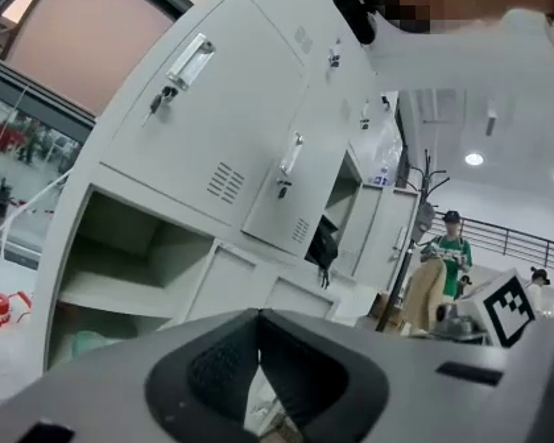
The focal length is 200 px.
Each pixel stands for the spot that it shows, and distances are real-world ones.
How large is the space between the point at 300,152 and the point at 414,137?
579.7 centimetres

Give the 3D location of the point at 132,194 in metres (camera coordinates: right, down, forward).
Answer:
(-0.213, -0.039, 0.247)

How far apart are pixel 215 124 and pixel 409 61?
6.672 feet

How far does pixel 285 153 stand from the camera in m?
0.459

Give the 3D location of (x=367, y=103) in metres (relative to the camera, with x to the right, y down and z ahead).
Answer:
(0.401, -0.502, 0.754)

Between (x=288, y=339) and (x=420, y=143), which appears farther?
(x=420, y=143)

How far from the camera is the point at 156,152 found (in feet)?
0.844

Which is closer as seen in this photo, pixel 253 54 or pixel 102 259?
pixel 253 54

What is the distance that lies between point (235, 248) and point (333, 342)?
31.3cm

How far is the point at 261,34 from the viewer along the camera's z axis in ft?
1.074

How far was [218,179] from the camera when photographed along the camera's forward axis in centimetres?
35.0

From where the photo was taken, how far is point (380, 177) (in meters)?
0.928

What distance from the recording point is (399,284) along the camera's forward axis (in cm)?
122.4

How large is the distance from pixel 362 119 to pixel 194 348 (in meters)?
0.903

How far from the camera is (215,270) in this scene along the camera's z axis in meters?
0.379

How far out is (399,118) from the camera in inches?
164.78

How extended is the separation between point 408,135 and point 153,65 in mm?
6075

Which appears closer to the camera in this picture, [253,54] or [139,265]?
[253,54]

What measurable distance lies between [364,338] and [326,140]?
1.945 feet

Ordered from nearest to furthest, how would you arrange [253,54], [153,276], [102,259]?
[253,54] < [102,259] < [153,276]

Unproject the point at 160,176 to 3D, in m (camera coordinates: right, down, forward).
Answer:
(-0.180, -0.071, 0.272)

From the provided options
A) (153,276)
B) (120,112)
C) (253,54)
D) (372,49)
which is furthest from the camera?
(372,49)

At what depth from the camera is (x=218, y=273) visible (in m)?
0.376
